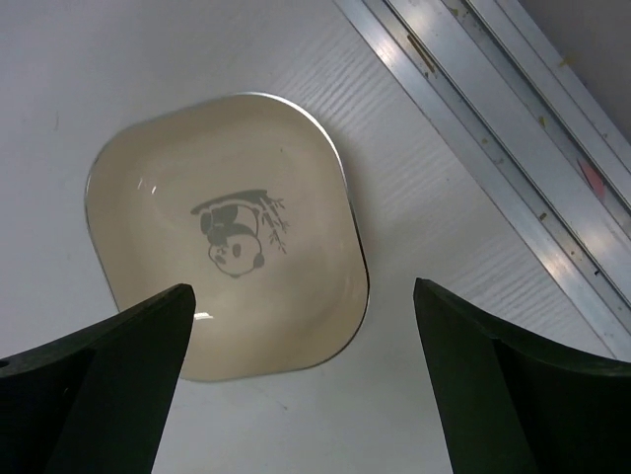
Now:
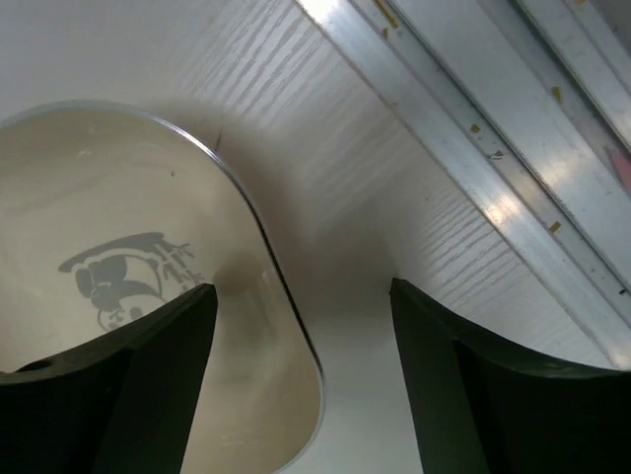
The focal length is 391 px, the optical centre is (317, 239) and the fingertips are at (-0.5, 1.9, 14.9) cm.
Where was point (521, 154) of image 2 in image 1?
[517, 160]
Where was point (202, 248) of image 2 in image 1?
[291, 203]
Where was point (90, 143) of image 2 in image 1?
[235, 122]
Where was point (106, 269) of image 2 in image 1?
[223, 214]
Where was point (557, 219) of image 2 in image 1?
[544, 210]
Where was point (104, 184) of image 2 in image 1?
[235, 152]
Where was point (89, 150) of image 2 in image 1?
[233, 127]
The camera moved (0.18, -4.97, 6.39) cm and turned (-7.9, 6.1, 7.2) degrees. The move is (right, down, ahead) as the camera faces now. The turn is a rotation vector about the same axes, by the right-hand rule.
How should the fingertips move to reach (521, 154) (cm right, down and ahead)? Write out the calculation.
In image 1: (517, 160)
Lens distortion: small
With the camera's turn undone = (517, 160) rotated by (7.9, -6.1, -7.2) degrees = (460, 85)
Parallax in y = 85 - 154 = -69 px
Pixels from centre = 85 - 239 = -154 px
Depth = (focal length * move down - pixels from centre * move ahead) / parallax = (391 * (-4.97) - (-154) * 6.39) / (-69) = (-1943.27 - (-984.06)) / (-69) = -959.21 / (-69) = 13.9 cm
Right of the camera = (x - centre x) * depth / focal length = (521 - 317) * 13.9 / 391 = 7.3 cm
Down from the camera = (y - centre y) * depth / focal length = (154 - 239) * 13.9 / 391 = -3.0 cm
Offset = (right, down, depth) - fingertips = (7.3, -3.0, 13.9) - (-0.5, 1.9, 14.9) = (7.8, -4.9, -1.0) cm
Between the fingers? no
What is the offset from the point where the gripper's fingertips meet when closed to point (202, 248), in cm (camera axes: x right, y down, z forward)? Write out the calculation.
In image 1: (291, 203)
Lens distortion: small
With the camera's turn undone = (291, 203) rotated by (7.9, -6.1, -7.2) degrees = (240, 153)
Parallax in y = 153 - 248 = -95 px
Pixels from centre = 153 - 239 = -86 px
Depth = (focal length * move down - pixels from centre * move ahead) / parallax = (391 * (-4.97) - (-86) * 6.39) / (-95) = (-1943.27 - (-549.54)) / (-95) = -1393.73 / (-95) = 14.7 cm
Right of the camera = (x - centre x) * depth / focal length = (202 - 317) * 14.7 / 391 = -4.3 cm
Down from the camera = (y - centre y) * depth / focal length = (248 - 239) * 14.7 / 391 = 0.3 cm
Offset = (right, down, depth) - fingertips = (-4.3, 0.3, 14.7) - (-0.5, 1.9, 14.9) = (-3.8, -1.6, -0.2) cm
Between the fingers? maybe
